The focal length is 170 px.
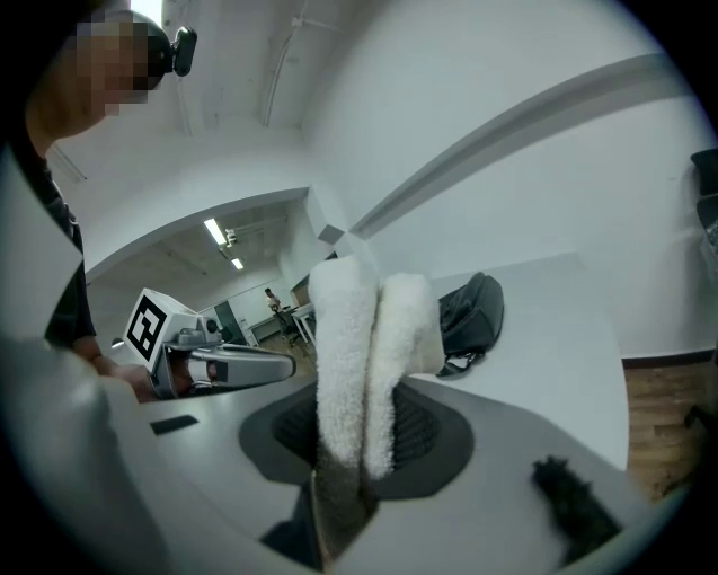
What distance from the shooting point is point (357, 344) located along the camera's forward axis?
79mm

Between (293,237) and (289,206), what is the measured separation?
26.67 inches

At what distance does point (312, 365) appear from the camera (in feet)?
7.88

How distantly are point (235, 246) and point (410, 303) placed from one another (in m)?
4.84

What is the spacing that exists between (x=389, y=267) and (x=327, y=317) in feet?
5.39

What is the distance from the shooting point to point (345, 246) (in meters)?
1.84

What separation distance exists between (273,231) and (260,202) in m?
2.90

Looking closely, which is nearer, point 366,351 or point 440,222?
point 366,351

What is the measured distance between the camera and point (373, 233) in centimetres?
166.8

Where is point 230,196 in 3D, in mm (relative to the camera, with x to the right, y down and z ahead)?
(-1215, -858, 1273)

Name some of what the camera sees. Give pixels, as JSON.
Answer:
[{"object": "white wall", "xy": [482, 65]}]

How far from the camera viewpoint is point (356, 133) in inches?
42.94

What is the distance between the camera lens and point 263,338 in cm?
502.5

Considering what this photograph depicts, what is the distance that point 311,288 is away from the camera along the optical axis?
0.10 meters

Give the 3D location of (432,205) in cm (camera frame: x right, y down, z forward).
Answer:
(50.6, -56.8, 105.5)

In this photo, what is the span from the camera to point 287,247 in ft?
13.87

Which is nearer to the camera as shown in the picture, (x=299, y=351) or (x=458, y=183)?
(x=458, y=183)
